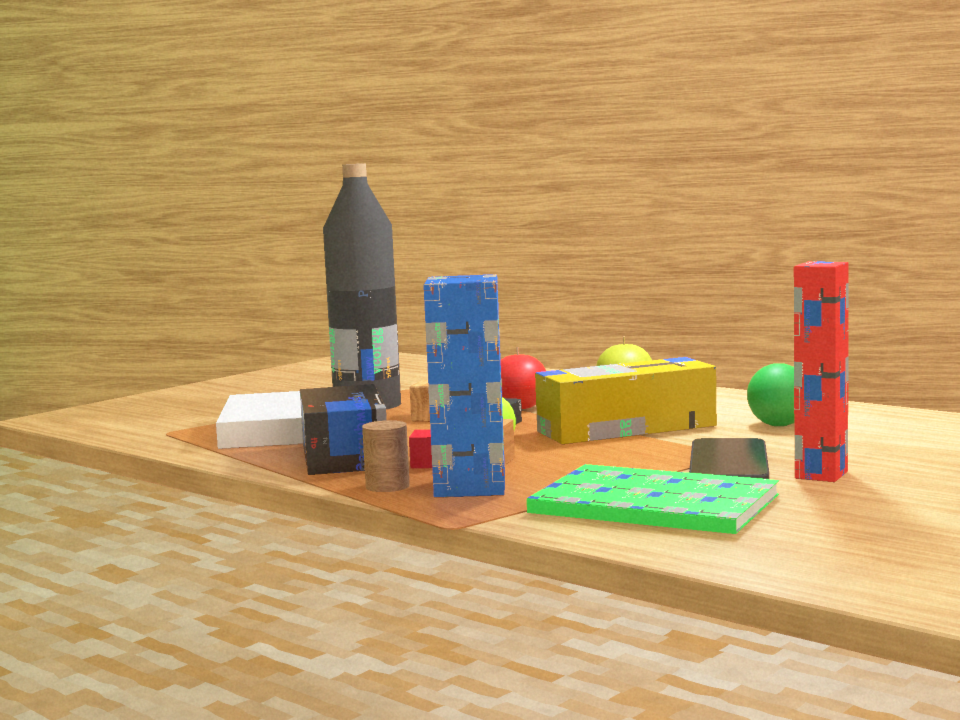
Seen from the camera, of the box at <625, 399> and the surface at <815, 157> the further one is the surface at <815, 157>.
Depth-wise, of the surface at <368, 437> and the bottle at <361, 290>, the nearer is the surface at <368, 437>.
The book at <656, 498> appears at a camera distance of 4.0 feet.
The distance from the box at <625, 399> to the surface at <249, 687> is 4.5 feet.
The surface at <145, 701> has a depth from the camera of 8.4 feet.
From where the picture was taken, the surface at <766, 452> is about 4.6 feet away.
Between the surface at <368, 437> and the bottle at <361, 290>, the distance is 1.3 feet.
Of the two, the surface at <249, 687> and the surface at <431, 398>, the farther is the surface at <249, 687>.
